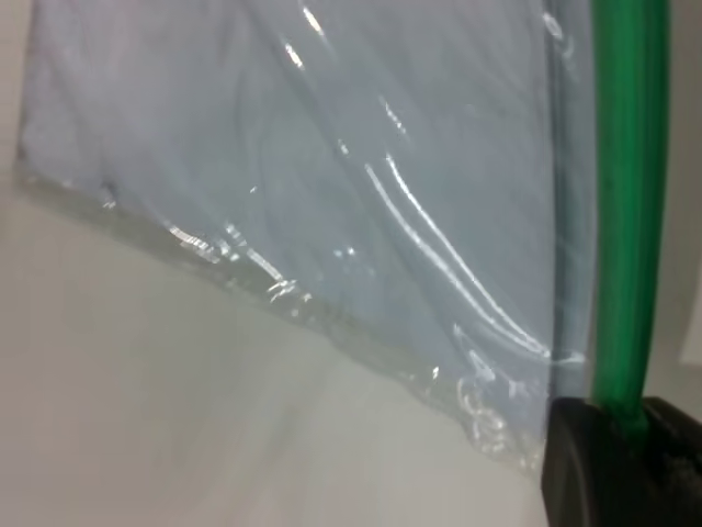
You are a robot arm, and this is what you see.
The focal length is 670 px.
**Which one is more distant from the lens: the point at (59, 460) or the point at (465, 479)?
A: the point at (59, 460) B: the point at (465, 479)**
A

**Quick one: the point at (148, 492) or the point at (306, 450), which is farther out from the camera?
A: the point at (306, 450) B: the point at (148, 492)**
B

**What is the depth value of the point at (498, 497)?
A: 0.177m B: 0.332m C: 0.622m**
A

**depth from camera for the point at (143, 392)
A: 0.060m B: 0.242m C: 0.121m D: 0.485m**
B

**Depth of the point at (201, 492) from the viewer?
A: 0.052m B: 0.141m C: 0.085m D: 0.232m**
D

